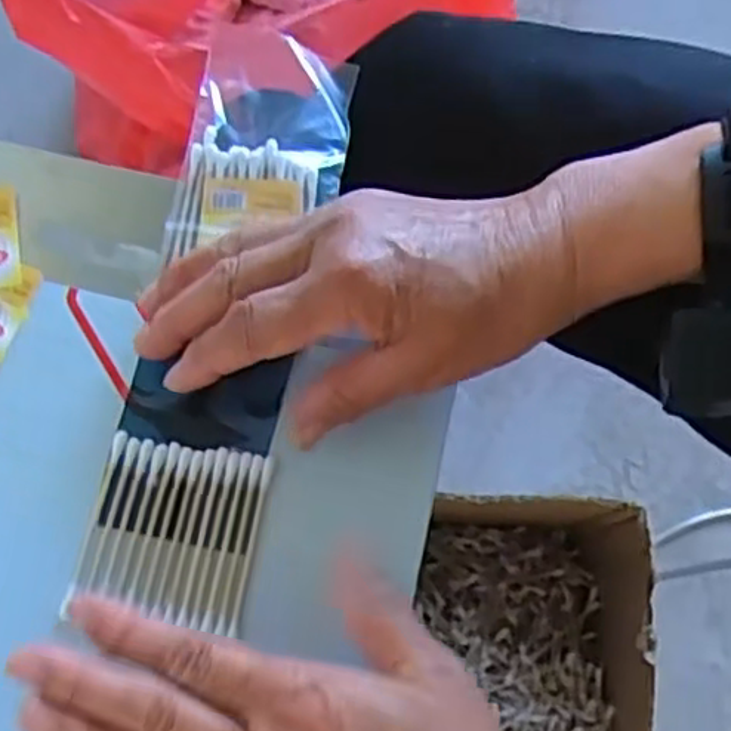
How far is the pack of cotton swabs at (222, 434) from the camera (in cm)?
38.0
